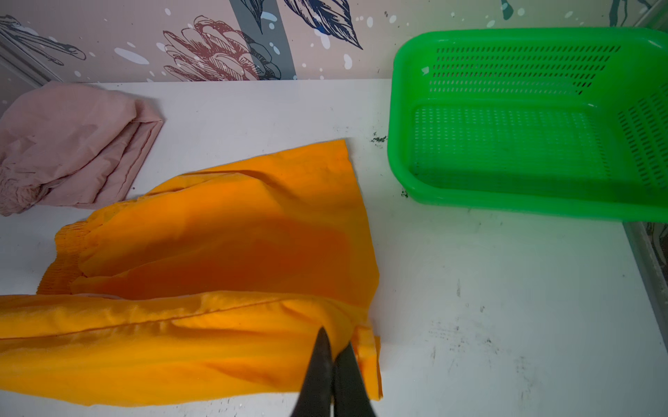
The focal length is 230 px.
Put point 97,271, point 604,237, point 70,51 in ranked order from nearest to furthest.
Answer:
point 604,237 < point 97,271 < point 70,51

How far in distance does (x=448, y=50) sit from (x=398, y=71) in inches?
3.82

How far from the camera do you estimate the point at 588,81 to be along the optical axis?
1.186 feet

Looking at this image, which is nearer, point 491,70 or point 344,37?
point 491,70

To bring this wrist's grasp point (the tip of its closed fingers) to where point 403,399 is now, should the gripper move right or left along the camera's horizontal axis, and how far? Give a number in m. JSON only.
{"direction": "right", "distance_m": 0.084}

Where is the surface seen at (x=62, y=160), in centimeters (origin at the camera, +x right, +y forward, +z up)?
(-50.0, 43.3, 7.7)

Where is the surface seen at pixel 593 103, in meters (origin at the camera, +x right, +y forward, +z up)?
(0.418, 0.376, 0.153)

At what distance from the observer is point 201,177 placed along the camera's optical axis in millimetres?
404

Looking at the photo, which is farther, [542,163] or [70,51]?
[70,51]

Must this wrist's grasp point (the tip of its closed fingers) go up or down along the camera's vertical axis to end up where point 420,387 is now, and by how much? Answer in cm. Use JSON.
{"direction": "down", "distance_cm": 15.2}

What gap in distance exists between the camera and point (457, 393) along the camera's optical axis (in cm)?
27.1

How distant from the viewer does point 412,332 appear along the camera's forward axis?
0.299m

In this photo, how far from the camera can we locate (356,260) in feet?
1.086

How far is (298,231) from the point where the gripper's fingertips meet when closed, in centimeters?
26.3

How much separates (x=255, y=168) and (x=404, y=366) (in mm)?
354

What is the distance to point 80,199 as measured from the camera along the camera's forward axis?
1.357 feet

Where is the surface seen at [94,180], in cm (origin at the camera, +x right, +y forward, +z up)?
(-43.1, 42.4, 4.0)

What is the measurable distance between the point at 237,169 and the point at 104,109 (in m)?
0.329

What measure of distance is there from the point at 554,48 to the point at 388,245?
1.173 ft

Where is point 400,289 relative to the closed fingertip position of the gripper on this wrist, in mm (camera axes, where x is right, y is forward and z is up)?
(94, 225, -58)

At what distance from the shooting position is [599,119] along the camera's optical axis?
0.371 metres

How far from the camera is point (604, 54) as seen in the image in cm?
33.2

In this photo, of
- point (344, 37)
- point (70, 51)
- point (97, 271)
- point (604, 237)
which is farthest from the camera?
point (70, 51)

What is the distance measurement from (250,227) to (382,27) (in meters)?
0.389

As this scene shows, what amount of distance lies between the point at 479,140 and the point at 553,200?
0.165 m

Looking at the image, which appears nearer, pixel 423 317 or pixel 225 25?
pixel 423 317

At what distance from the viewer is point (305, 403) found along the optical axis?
0.060 meters
